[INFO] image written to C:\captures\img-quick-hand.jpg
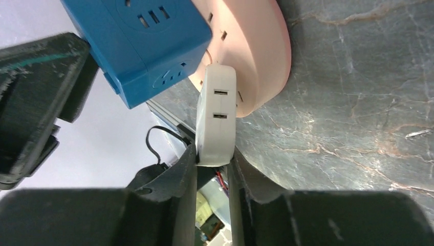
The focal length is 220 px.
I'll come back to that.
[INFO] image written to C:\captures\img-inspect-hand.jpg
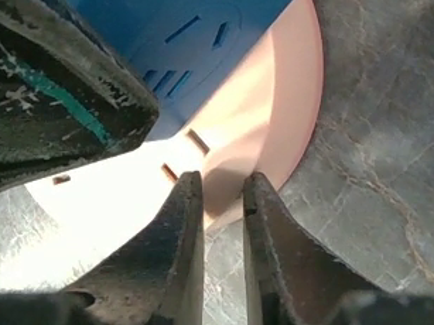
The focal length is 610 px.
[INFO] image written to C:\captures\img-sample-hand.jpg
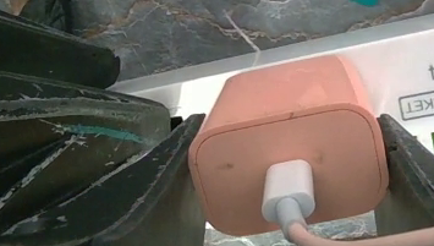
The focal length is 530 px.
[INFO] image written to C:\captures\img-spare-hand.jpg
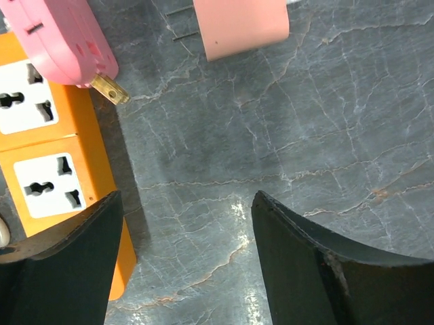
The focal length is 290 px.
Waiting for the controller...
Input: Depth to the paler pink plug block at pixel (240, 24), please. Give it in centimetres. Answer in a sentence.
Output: The distance between the lens and the paler pink plug block at pixel (240, 24) is 14.0 cm.
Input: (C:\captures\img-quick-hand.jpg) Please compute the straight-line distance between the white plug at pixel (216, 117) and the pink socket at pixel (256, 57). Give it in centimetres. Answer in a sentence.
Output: The direct distance between the white plug at pixel (216, 117) and the pink socket at pixel (256, 57) works out to 3.9 cm.
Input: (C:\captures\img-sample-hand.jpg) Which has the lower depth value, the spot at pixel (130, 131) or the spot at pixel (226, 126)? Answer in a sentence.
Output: Of the spot at pixel (130, 131) and the spot at pixel (226, 126), the camera is closer to the spot at pixel (226, 126).
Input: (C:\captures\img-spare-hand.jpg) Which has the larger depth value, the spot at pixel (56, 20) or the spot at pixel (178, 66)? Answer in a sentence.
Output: Out of the spot at pixel (56, 20) and the spot at pixel (178, 66), the one further from the camera is the spot at pixel (178, 66).
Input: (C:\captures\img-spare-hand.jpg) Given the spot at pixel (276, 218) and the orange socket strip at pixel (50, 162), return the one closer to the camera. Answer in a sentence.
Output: The spot at pixel (276, 218) and the orange socket strip at pixel (50, 162) differ in depth, and the closer of them is the spot at pixel (276, 218).
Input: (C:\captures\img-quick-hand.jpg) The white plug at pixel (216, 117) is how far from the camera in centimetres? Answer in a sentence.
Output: From where the picture was taken, the white plug at pixel (216, 117) is about 12.2 cm away.
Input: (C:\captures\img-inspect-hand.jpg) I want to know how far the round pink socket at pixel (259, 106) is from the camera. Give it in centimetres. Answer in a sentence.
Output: The picture puts the round pink socket at pixel (259, 106) at a depth of 14.3 cm.
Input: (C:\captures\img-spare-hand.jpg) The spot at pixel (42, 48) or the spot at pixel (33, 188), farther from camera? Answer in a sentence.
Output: Between the spot at pixel (33, 188) and the spot at pixel (42, 48), the one that lies farther from the camera is the spot at pixel (33, 188).
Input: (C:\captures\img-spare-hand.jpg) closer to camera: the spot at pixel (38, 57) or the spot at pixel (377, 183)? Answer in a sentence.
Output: Between the spot at pixel (38, 57) and the spot at pixel (377, 183), the lens is nearest to the spot at pixel (38, 57).
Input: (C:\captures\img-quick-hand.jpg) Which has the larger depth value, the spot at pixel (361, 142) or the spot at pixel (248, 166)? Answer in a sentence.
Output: Comparing the spot at pixel (248, 166) and the spot at pixel (361, 142), the more distant object is the spot at pixel (361, 142).
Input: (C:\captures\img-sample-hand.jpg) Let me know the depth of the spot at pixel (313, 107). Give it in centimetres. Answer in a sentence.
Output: In camera coordinates, the spot at pixel (313, 107) has a depth of 11.1 cm.
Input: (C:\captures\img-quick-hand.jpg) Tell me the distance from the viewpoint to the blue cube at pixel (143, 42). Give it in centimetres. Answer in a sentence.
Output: The blue cube at pixel (143, 42) lies at roughly 12.0 cm from the camera.
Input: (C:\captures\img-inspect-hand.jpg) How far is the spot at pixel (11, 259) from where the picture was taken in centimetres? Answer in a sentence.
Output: The picture puts the spot at pixel (11, 259) at a depth of 24.1 cm.
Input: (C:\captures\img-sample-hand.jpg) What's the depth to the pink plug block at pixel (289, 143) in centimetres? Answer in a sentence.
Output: From the look of it, the pink plug block at pixel (289, 143) is 11.4 cm from the camera.
